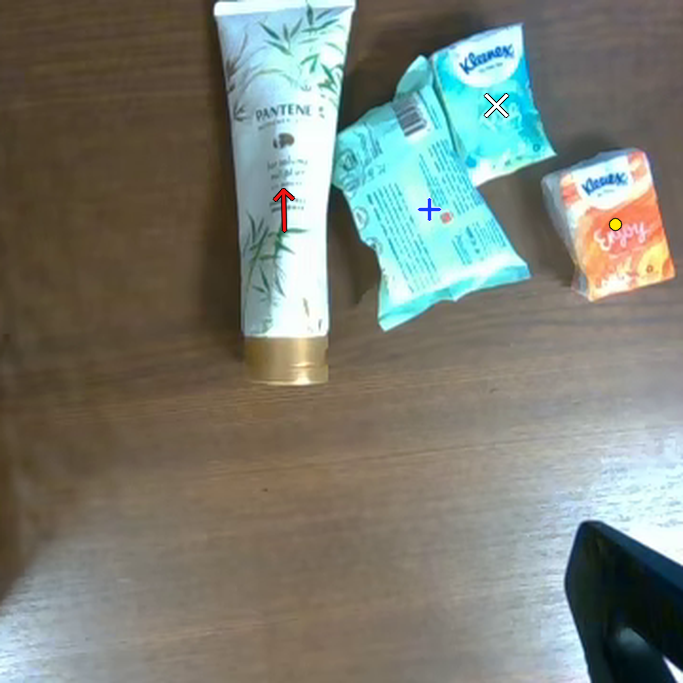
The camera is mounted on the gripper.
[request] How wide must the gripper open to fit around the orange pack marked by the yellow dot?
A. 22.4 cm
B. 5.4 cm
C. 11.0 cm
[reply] B
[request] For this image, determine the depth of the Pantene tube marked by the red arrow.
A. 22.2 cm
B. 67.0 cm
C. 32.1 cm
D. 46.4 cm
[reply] C
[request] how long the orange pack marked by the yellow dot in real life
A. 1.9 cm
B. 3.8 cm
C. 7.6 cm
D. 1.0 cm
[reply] C
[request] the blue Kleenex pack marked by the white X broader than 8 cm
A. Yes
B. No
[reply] B
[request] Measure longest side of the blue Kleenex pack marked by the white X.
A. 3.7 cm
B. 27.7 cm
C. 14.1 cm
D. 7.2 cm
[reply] D
